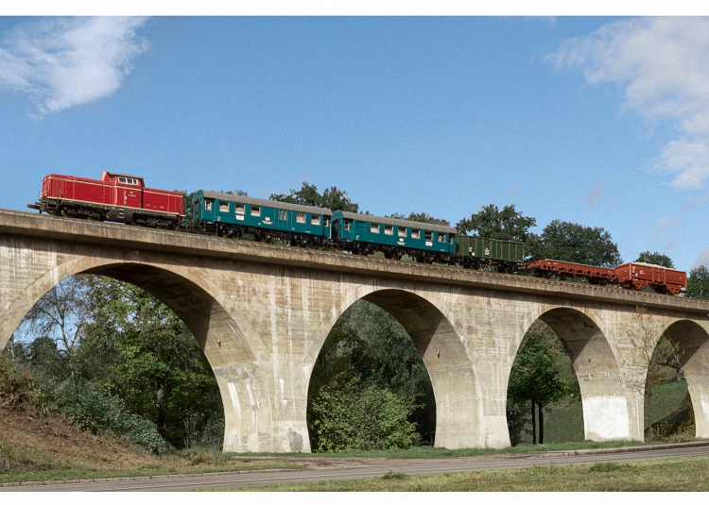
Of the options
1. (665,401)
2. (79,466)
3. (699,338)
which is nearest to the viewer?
(79,466)

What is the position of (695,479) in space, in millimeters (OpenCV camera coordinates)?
(6691, 4454, 16516)

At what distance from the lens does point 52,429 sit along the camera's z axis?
24656 millimetres

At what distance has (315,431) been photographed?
45.9 m

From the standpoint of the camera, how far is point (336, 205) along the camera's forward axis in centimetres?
7725

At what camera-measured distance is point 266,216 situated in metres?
36.6

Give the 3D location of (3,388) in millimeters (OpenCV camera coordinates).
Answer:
(-10424, 4040, 24969)

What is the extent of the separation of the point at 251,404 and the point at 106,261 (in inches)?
305

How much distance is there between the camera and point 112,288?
4419cm

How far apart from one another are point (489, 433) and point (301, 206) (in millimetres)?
13383

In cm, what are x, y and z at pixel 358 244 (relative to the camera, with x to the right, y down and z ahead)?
(20, -40, 3966)

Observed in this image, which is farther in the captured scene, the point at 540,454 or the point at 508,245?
the point at 508,245

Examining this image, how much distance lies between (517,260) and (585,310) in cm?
464

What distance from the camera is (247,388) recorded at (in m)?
32.0

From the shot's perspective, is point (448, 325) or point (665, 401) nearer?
point (448, 325)

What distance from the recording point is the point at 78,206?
3122cm

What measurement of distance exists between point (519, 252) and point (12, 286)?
27.9 metres

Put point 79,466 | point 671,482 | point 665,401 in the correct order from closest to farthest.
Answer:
point 671,482 → point 79,466 → point 665,401

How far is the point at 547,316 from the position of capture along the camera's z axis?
146ft

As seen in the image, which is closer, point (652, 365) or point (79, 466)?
point (79, 466)

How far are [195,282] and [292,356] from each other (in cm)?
484

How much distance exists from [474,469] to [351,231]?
59.9ft

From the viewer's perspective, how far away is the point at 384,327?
5422 centimetres
